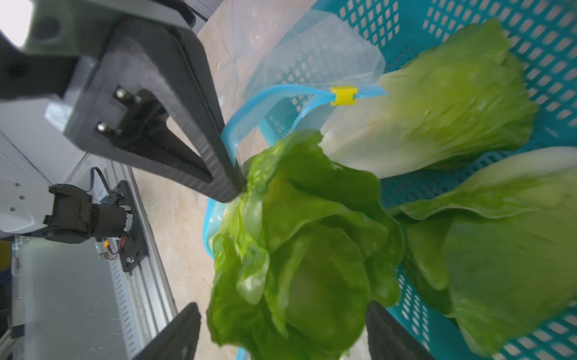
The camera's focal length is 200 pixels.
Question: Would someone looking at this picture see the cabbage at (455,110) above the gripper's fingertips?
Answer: yes

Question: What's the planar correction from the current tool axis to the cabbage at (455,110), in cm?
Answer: 13.1 right, then 7.0 up

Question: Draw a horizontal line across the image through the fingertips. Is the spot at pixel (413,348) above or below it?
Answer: below

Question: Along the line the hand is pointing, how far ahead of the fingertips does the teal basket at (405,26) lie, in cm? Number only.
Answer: 24.9

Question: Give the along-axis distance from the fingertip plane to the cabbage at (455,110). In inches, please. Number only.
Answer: 4.1

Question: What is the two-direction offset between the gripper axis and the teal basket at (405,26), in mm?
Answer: 148 right, then 147 up

